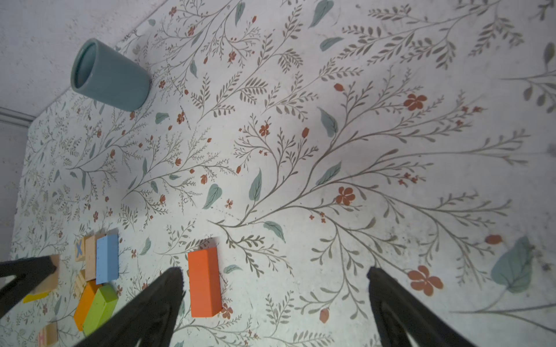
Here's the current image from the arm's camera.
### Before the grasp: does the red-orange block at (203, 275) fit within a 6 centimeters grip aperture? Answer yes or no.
yes

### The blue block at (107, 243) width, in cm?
approximately 3.2 centimeters

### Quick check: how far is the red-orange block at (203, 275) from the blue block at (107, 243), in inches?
approximately 7.6 inches

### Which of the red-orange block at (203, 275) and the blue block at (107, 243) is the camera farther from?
the blue block

